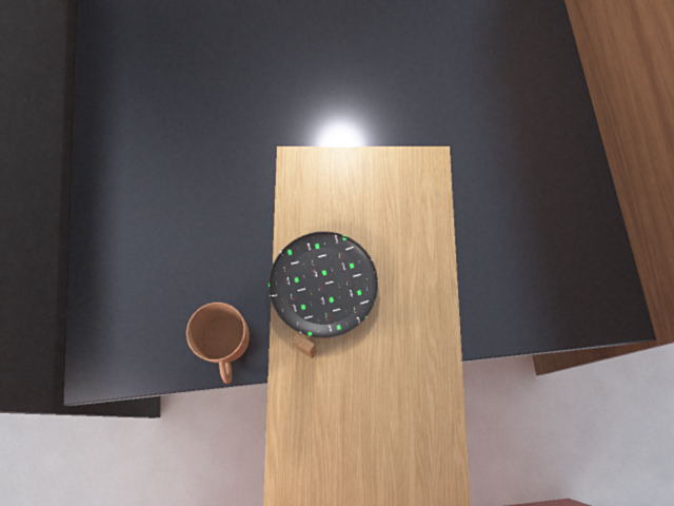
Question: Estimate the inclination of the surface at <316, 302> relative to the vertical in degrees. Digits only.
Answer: 90

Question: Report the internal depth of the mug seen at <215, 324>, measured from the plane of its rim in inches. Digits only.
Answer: 3.5

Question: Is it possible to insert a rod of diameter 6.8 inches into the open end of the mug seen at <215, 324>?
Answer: No

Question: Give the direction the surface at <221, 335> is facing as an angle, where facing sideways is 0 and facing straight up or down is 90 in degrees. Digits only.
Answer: 90

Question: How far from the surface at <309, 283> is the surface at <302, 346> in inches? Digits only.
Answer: 6.3

